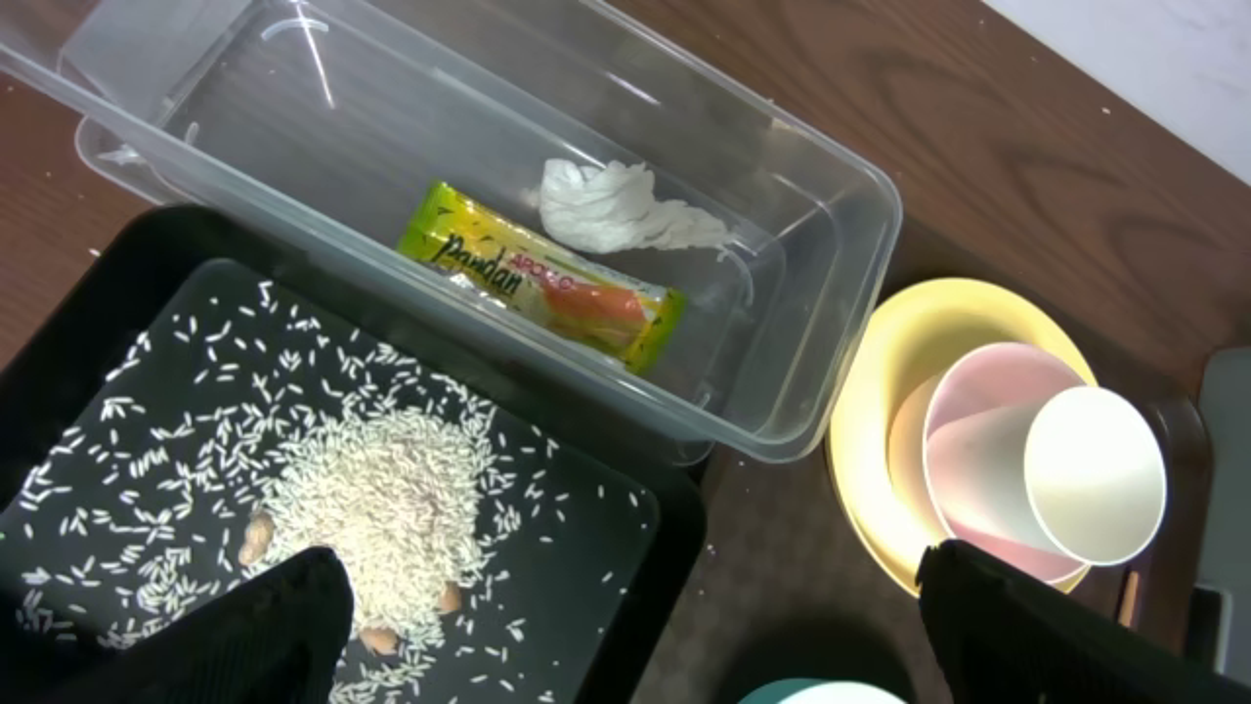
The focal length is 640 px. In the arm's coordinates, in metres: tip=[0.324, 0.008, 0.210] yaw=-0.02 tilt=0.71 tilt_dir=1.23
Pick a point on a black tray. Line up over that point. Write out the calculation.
Black tray: at (159, 255)
Going straight down, the gripper lands at: (508, 517)
Error right in the image ≈ -0.156 m
Error up in the image ≈ 0.110 m
Image right, in the arm's axes = (cos(yaw), sin(yaw)) = (cos(-0.02), sin(-0.02)) = (1.000, -0.020)
Image up, in the arm's axes = (-sin(yaw), cos(yaw)) = (0.020, 1.000)
Move = error right * image right + error up * image up = -0.156 * (1.000, -0.020) + 0.110 * (0.020, 1.000) = (-0.154, 0.113) m
New position = tip + move = (0.324, 0.008) + (-0.154, 0.113) = (0.170, 0.121) m
Distance to move = sqrt((-0.154)^2 + 0.113^2) = 0.191 m
Lined up before moving (within 0.02 m)? 0.191 >= 0.02, so no
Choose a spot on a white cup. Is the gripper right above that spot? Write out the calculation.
White cup: at (1048, 466)
Going straight down, the gripper lands at: (508, 517)
Error right in the image ≈ 0.223 m
Error up in the image ≈ 0.024 m
Image right, in the arm's axes = (cos(yaw), sin(yaw)) = (cos(-0.02), sin(-0.02)) = (1.000, -0.020)
Image up, in the arm's axes = (-sin(yaw), cos(yaw)) = (0.020, 1.000)
Move = error right * image right + error up * image up = 0.223 * (1.000, -0.020) + 0.024 * (0.020, 1.000) = (0.223, 0.020) m
New position = tip + move = (0.324, 0.008) + (0.223, 0.020) = (0.547, 0.028) m
Distance to move = sqrt(0.223^2 + 0.020^2) = 0.224 m
Lined up (within 0.02 m)? 0.224 >= 0.02, so no
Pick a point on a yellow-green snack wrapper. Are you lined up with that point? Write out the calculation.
Yellow-green snack wrapper: at (593, 304)
Going straight down, the gripper lands at: (508, 517)
Error right in the image ≈ 0.034 m
Error up in the image ≈ 0.101 m
Image right, in the arm's axes = (cos(yaw), sin(yaw)) = (cos(-0.02), sin(-0.02)) = (1.000, -0.020)
Image up, in the arm's axes = (-sin(yaw), cos(yaw)) = (0.020, 1.000)
Move = error right * image right + error up * image up = 0.034 * (1.000, -0.020) + 0.101 * (0.020, 1.000) = (0.036, 0.100) m
New position = tip + move = (0.324, 0.008) + (0.036, 0.100) = (0.360, 0.108) m
Distance to move = sqrt(0.036^2 + 0.100^2) = 0.106 m
Lined up (within 0.02 m)? 0.106 >= 0.02, so no
